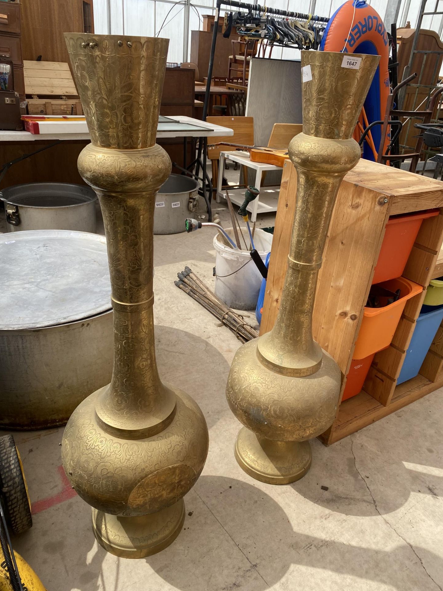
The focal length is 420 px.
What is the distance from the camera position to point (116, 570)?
1.42 metres

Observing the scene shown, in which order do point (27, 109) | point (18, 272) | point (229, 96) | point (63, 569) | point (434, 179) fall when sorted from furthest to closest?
point (229, 96) > point (27, 109) > point (18, 272) > point (434, 179) > point (63, 569)

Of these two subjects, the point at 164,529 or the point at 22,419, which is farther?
the point at 22,419

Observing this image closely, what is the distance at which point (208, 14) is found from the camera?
1078 cm

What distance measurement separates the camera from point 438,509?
1.74m

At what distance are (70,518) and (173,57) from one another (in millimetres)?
11904

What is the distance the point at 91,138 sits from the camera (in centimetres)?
91

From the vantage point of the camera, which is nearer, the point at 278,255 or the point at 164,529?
the point at 164,529

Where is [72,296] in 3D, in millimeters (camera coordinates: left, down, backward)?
(713, 5, -2004)

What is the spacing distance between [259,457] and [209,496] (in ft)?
0.87

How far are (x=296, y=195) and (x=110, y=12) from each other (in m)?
10.5

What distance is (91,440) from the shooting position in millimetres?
1219

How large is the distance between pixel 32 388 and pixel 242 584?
114cm

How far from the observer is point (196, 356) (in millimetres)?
2523

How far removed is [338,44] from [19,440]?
381 cm

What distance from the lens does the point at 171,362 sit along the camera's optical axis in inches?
96.3

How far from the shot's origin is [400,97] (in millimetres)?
6928

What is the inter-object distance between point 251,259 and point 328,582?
6.00ft

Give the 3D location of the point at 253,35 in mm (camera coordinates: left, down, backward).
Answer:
(-350, -2857, -4603)

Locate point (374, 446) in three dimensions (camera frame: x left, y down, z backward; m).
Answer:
(-0.73, 0.72, -2.01)

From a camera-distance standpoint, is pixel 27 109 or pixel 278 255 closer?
pixel 278 255

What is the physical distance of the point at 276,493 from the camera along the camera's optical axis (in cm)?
174

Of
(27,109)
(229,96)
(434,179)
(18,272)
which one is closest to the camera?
(434,179)
